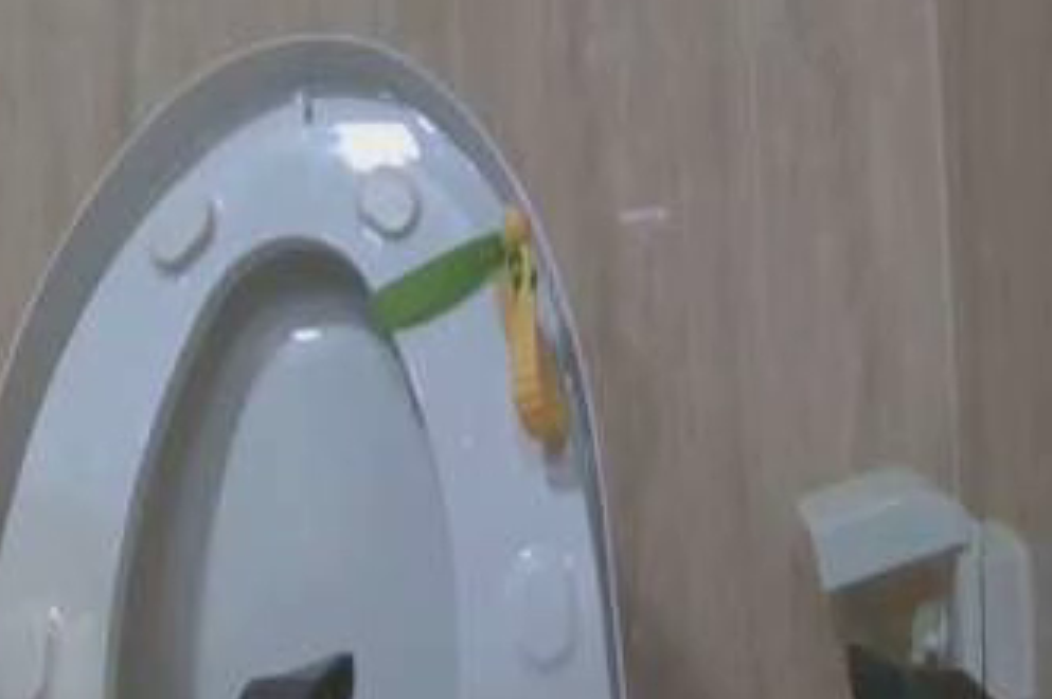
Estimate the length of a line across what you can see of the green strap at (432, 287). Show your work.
Actual size: about 7.9 cm
Opposite edges: (380, 317), (503, 249)
Apparent size = sqrt((503 - 380)^2 + (317 - 249)^2) = 141 px
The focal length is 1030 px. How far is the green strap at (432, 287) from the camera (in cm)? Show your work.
Distance from the camera = focal length * actual size / apparent size = 1030 * 7.9 / 141 = 57.7 cm
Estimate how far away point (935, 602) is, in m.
0.765
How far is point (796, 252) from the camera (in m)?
0.894
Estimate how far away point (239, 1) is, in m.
0.915
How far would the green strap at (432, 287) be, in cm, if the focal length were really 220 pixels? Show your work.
Distance from the camera = focal length * actual size / apparent size = 220 * 7.9 / 141 = 12.3 cm
